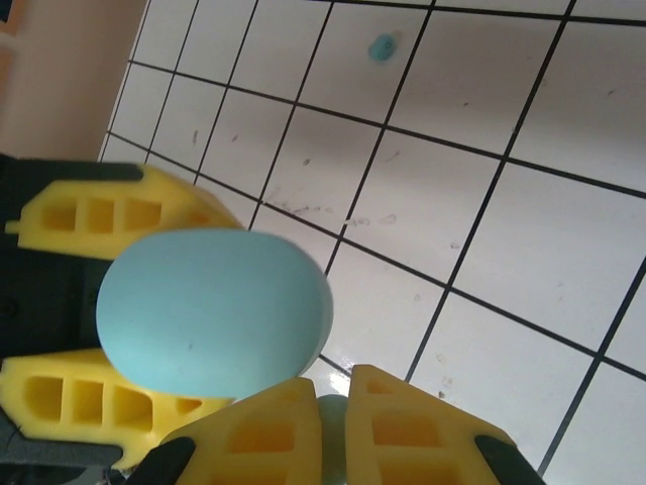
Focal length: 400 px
Prompt: How much distance lies between the small blue-green earbud at (333,412) and point (169,340), point to point?
Response: 4.3 centimeters

Prompt: need distance the case at (211,308) to point (57,40)
Response: 61.8 centimeters

Prompt: So which is further, point (109,234) or the case at (211,308)?
Response: point (109,234)

Prompt: Camera-wise, point (169,340) or point (559,231), which is closer?
Response: point (169,340)

Prompt: distance camera the small blue-green earbud at (333,412)
Response: 7.6 centimeters

Prompt: Depth order question: does point (57,40) come after point (469,169) going away from the camera? True or false?
Response: true

Prompt: Report the depth value at point (355,166).
Response: 34.2 centimeters

